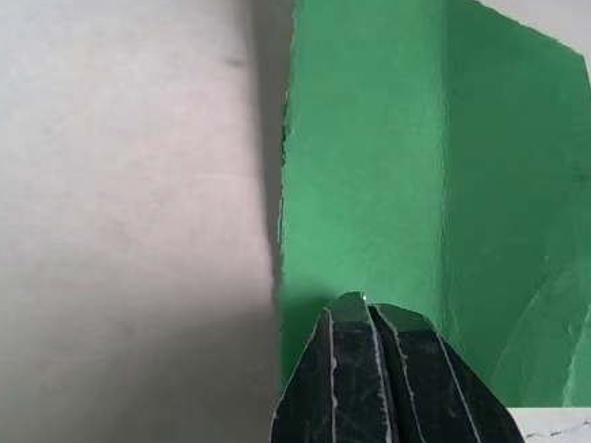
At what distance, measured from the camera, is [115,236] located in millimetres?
102

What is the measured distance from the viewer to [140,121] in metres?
0.118

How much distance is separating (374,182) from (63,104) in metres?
0.068

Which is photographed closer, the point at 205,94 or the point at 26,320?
the point at 26,320

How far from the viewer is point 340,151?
120mm

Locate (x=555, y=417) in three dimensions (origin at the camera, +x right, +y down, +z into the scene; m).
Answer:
(0.059, 0.044, 0.113)

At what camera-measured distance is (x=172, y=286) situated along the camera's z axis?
0.100 meters

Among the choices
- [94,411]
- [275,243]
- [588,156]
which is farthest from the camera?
[588,156]

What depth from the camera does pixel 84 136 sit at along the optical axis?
112 millimetres

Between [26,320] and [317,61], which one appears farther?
[317,61]

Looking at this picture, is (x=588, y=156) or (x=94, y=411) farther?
(x=588, y=156)

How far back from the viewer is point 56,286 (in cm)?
9.4

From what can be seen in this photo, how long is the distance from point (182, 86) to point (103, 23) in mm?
24

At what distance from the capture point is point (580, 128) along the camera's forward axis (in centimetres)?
16.8

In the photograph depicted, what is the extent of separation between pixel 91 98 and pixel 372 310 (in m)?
0.077

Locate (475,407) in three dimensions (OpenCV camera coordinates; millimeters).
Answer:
(22, 23, 63)

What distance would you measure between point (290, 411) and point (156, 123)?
7.6 centimetres

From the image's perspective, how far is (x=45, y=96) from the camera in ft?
0.372

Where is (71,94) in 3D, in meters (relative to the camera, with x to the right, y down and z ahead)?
(-0.047, -0.027, 0.116)

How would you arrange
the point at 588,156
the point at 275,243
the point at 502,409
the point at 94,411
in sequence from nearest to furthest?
1. the point at 502,409
2. the point at 94,411
3. the point at 275,243
4. the point at 588,156

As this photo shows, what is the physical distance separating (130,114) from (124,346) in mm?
52

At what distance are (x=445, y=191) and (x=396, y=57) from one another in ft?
0.134

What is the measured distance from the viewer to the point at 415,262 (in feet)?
0.381
